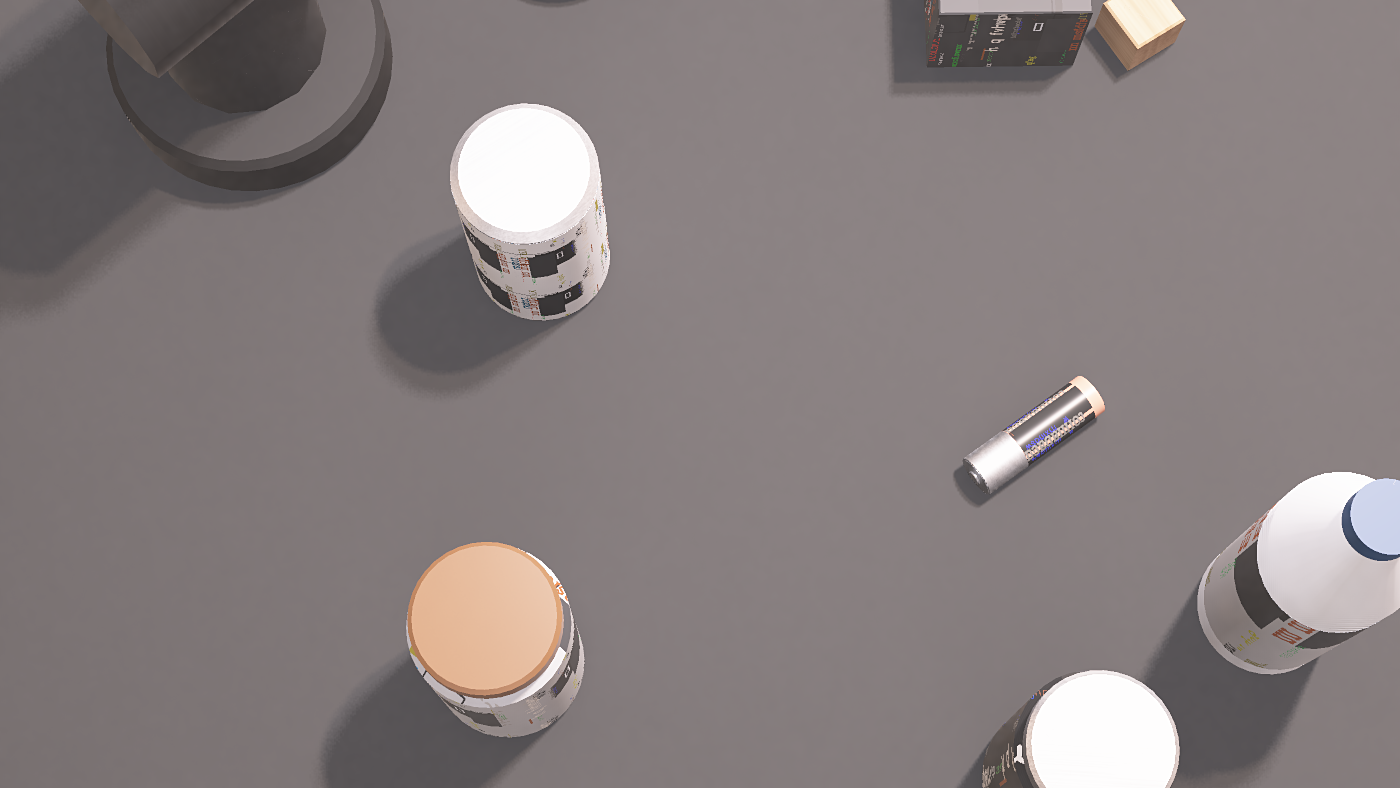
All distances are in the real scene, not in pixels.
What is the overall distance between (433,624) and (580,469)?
0.561 ft

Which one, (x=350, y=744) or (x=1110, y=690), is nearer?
(x=1110, y=690)

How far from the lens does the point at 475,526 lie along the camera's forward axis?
1.073 m

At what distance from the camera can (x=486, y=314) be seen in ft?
3.612

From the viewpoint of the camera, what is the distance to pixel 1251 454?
1.081m

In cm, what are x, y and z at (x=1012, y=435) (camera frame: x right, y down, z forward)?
(14.7, 2.0, 106.4)

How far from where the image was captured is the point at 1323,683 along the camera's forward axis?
41.42 inches

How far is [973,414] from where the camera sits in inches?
42.79

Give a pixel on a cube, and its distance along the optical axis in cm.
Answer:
[1138,28], 110.8 cm

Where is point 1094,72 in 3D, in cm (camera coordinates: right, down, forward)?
(19.8, -16.2, 113.4)

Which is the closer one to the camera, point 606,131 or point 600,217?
point 600,217

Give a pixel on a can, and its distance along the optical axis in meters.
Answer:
[532,210], 0.986 meters

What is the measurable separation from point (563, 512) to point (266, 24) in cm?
26.5

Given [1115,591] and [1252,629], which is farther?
[1115,591]

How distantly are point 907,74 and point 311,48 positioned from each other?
11.64 inches

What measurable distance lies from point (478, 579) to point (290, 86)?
0.953ft

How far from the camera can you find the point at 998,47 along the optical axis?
3.646ft

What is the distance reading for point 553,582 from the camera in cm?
93.5

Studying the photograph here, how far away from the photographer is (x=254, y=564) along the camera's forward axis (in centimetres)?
106.8
